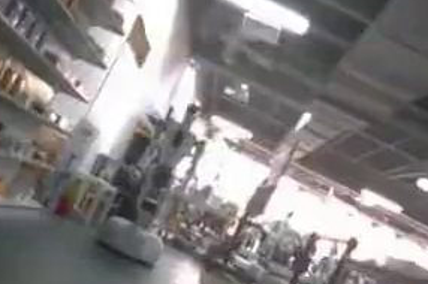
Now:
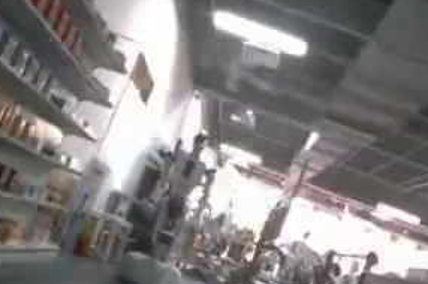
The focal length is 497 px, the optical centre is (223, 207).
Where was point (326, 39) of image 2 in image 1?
[328, 19]
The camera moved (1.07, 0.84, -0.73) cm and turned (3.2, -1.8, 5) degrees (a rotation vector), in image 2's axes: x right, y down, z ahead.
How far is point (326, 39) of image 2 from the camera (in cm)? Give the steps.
Match in image 1: (328, 19)
Lens distortion: small
Corrected for the turn = (328, 19) rotated by (-3.2, 1.8, -5) degrees = (327, 40)
Disparity in x = 327 - 326 = 1 px, too small to triangulate
Depth by eye: about 606.2 cm
